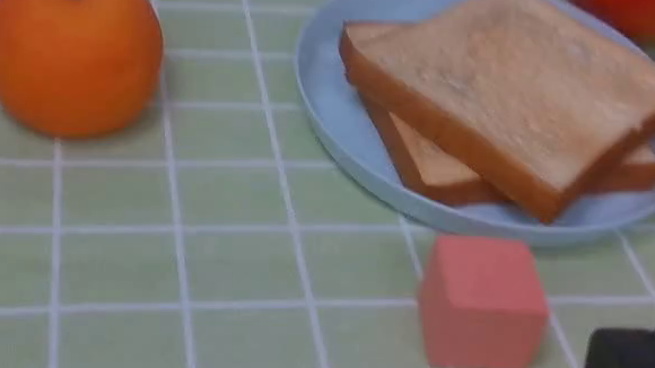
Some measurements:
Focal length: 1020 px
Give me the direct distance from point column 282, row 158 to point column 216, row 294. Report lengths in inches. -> 3.4
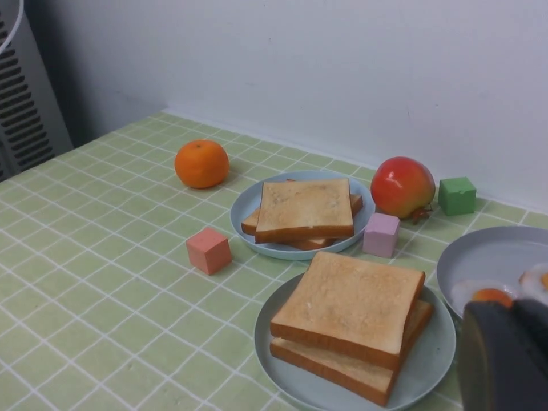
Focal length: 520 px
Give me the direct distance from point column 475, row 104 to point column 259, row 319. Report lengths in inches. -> 14.5
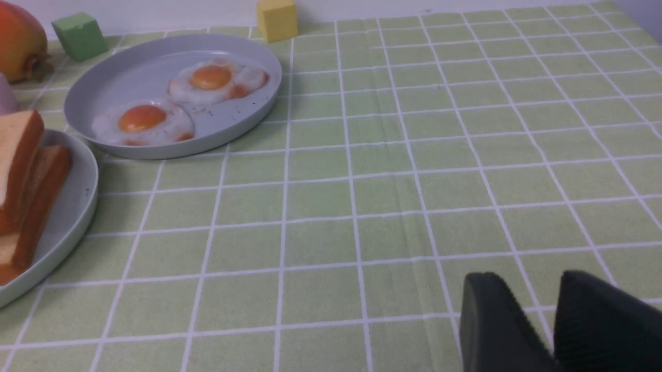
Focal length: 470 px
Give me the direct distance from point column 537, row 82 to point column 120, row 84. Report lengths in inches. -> 15.3
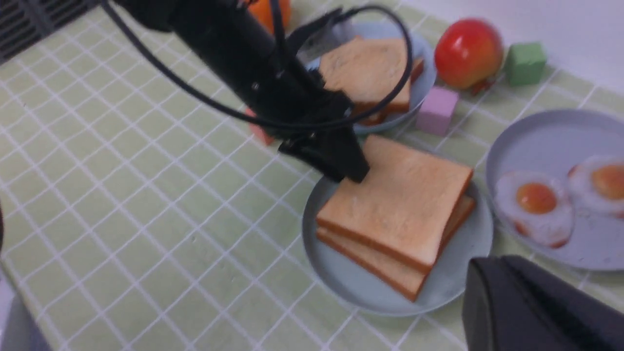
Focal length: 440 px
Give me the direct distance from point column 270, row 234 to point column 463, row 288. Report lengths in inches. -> 7.9
